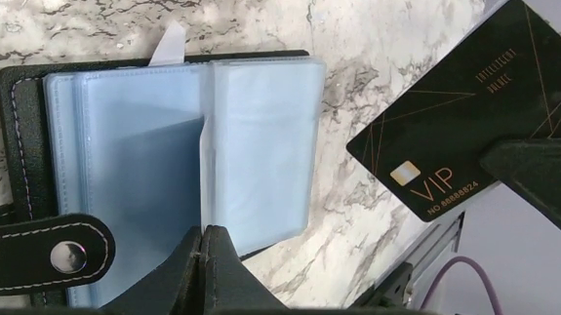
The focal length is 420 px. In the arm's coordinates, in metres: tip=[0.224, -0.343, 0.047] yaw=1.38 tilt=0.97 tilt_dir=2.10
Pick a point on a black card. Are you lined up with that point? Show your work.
Black card: pixel (512, 87)
Spot straight below the gripper: (163, 219)
Offset right in the picture ≈ 0.091 m
Offset up in the picture ≈ 0.050 m
Picture right, in the arm's axes = (cos(yaw), sin(yaw)) = (cos(1.38), sin(1.38)) = (0.190, 0.982)
Picture up, in the arm's axes = (-sin(yaw), cos(yaw)) = (-0.982, 0.190)
Move = offset right * picture right + offset up * picture up = 0.091 * (0.190, 0.982) + 0.050 * (-0.982, 0.190) = (-0.032, 0.099) m
New position = tip + move = (0.224, -0.343) + (-0.032, 0.099) = (0.192, -0.244) m
Distance to move = sqrt((-0.032)^2 + 0.099^2) = 0.104 m
Lined up (within 0.02 m)? 0.104 >= 0.02, so no
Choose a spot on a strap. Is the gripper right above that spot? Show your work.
Strap: pixel (44, 255)
Spot straight below the gripper: (163, 219)
Offset right in the picture ≈ -0.051 m
Offset up in the picture ≈ 0.006 m (measured in the arm's xy plane; from this camera angle, the point appears below the landing spot)
Picture right, in the arm's axes = (cos(yaw), sin(yaw)) = (cos(1.38), sin(1.38)) = (0.190, 0.982)
Picture up, in the arm's axes = (-sin(yaw), cos(yaw)) = (-0.982, 0.190)
Move = offset right * picture right + offset up * picture up = -0.051 * (0.190, 0.982) + 0.006 * (-0.982, 0.190) = (-0.016, -0.049) m
New position = tip + move = (0.224, -0.343) + (-0.016, -0.049) = (0.208, -0.392) m
Distance to move = sqrt((-0.016)^2 + (-0.049)^2) = 0.052 m
Lined up (within 0.02 m)? 0.052 >= 0.02, so no
